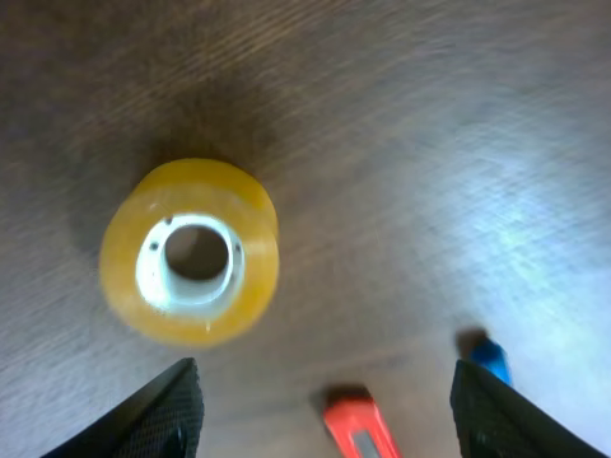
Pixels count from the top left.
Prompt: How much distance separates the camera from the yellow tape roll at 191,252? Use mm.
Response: 139 mm.

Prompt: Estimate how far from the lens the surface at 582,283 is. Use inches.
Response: 6.3 in.

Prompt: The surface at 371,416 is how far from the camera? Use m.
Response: 0.175 m.

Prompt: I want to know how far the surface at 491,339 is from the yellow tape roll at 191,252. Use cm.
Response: 12.7 cm.

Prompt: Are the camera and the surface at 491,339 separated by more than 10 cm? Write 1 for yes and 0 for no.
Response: 1

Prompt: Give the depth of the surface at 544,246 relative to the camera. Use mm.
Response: 149 mm.

